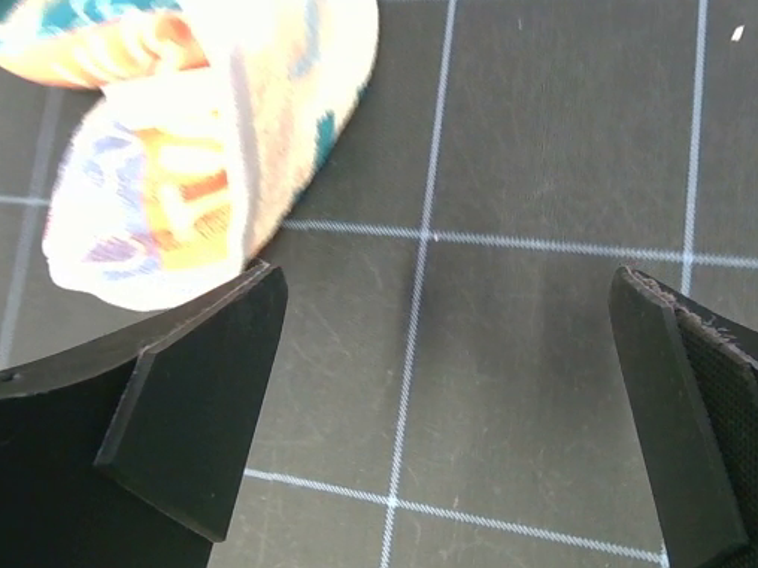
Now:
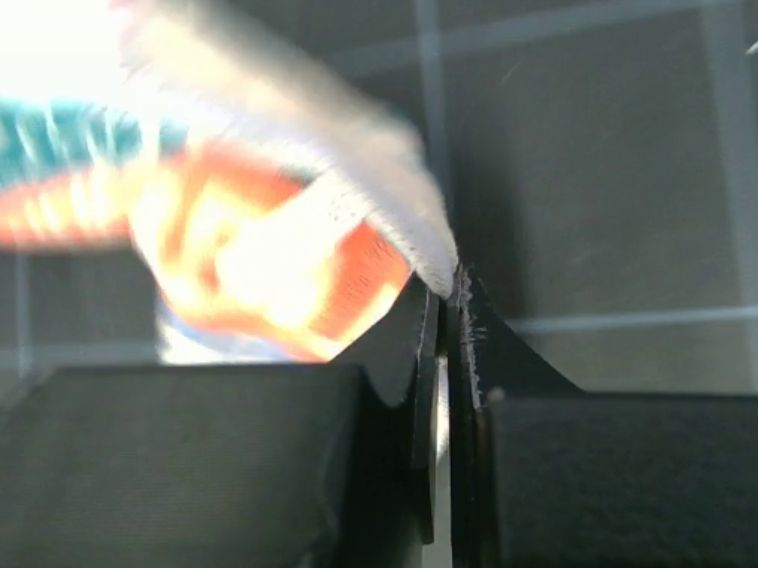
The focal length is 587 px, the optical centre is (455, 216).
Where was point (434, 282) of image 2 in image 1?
moved
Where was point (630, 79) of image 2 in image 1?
[617, 48]
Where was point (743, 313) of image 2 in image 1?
[673, 257]
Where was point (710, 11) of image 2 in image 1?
[695, 3]
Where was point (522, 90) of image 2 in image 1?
[526, 41]
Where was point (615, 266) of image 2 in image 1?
[573, 200]
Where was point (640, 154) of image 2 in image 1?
[613, 111]
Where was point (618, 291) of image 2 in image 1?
[572, 222]
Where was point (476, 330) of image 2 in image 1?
on the gripper
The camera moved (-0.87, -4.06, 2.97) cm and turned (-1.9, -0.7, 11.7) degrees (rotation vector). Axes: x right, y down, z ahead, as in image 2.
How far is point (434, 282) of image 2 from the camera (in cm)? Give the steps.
Match in image 1: it moved, so can't triangulate
Depth ≈ 12.6 cm
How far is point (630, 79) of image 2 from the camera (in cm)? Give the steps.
Match in image 1: (617, 48)
Lens distortion: small
Corrected for the turn = (617, 48) rotated by (1.9, 0.7, -11.7) degrees = (587, -4)
Shift in y = -4 - 79 = -83 px
Pixels from centre = -4 - 216 = -220 px
Depth = (focal length · move down - pixels from centre · move ahead) / shift = (587 · (-4.06) - (-220) · 2.97) / (-83) = (-2383.22 - (-653.4)) / (-83) = -1729.82 / (-83) = 20.8 cm
